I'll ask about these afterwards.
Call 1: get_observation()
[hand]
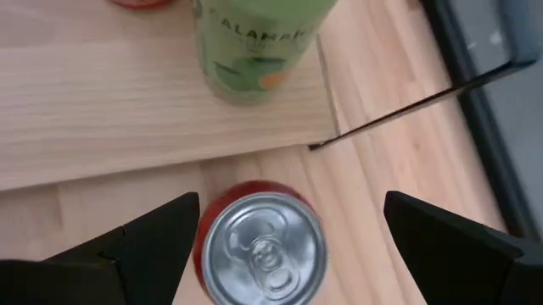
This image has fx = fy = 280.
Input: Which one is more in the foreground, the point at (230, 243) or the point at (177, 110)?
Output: the point at (230, 243)
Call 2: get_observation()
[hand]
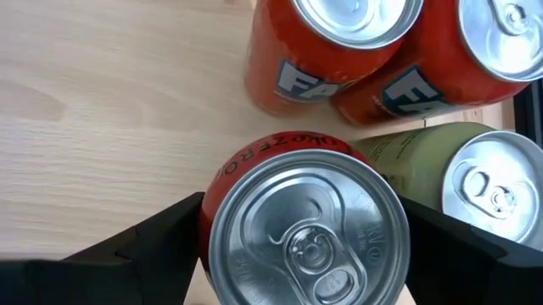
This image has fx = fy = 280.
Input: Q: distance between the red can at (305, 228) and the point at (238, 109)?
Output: roughly 15.5cm
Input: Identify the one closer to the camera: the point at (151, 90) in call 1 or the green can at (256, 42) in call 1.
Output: the green can at (256, 42) in call 1
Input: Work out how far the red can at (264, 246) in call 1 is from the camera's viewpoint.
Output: roughly 11.4cm
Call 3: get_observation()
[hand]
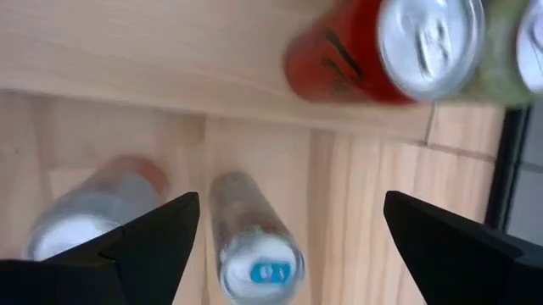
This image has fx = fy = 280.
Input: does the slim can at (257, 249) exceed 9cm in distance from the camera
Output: yes
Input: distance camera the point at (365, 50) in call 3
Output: roughly 12.5cm
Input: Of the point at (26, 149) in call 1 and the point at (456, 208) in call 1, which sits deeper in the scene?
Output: the point at (456, 208) in call 1
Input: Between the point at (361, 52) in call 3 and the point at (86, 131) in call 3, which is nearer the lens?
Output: the point at (361, 52) in call 3
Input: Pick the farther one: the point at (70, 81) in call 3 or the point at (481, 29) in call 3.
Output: the point at (70, 81) in call 3
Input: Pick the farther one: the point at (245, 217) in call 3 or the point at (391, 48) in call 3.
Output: the point at (245, 217) in call 3
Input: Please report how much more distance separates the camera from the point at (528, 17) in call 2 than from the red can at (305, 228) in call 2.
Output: roughly 3.6cm
